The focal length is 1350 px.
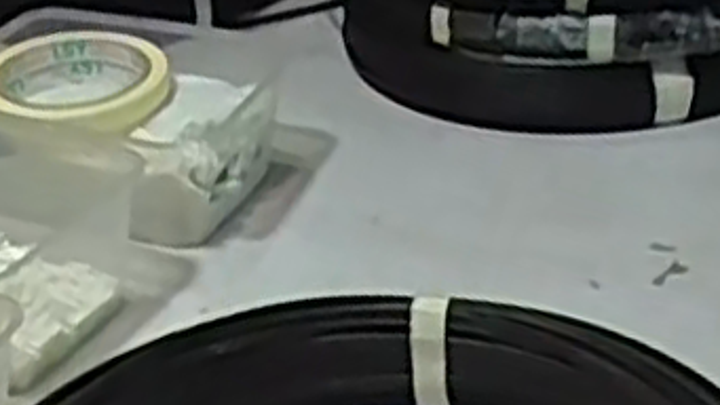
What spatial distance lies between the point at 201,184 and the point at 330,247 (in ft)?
0.23

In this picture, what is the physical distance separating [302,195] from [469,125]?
11.2 cm

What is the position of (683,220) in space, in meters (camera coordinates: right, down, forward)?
(0.156, 0.009, 0.656)

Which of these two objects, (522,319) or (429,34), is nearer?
(522,319)

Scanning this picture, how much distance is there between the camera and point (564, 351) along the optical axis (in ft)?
1.67

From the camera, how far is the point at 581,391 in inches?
19.79

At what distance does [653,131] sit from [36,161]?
33.3 centimetres

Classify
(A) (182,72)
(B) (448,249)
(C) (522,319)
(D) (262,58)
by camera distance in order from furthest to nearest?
(D) (262,58) → (A) (182,72) → (B) (448,249) → (C) (522,319)

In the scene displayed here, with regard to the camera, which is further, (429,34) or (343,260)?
(429,34)

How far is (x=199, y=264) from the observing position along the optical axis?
2.164 feet

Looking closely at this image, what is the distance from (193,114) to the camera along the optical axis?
2.235 feet

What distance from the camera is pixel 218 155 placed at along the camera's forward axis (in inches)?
26.52

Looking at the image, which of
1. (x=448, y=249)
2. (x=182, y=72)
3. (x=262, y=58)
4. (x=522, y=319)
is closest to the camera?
(x=522, y=319)

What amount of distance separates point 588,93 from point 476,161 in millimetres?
71

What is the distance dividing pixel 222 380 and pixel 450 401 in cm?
9.2

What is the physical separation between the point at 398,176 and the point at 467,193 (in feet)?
0.15

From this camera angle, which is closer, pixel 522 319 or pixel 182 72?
pixel 522 319

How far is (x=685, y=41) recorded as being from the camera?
721 mm

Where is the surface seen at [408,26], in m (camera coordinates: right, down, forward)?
(0.027, -0.099, 0.763)

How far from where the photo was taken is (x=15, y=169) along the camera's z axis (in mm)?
691

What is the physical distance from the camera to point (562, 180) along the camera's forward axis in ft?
2.30

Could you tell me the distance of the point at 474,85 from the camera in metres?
0.76

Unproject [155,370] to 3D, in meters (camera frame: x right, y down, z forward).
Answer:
(-0.079, 0.065, 0.516)
